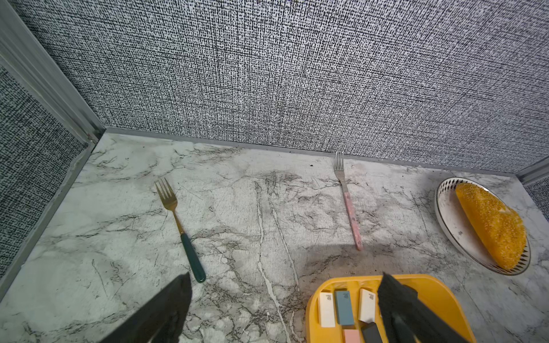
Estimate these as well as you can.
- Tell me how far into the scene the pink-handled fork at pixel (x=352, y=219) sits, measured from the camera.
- Approximately 0.395 m.
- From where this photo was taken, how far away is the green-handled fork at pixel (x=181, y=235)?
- Approximately 0.327 m.
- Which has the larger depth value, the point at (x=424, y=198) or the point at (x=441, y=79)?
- The point at (x=424, y=198).
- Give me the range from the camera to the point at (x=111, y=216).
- Approximately 0.328 m.
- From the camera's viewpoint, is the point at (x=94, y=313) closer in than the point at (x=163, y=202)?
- Yes.
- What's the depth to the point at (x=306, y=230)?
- Approximately 0.372 m.
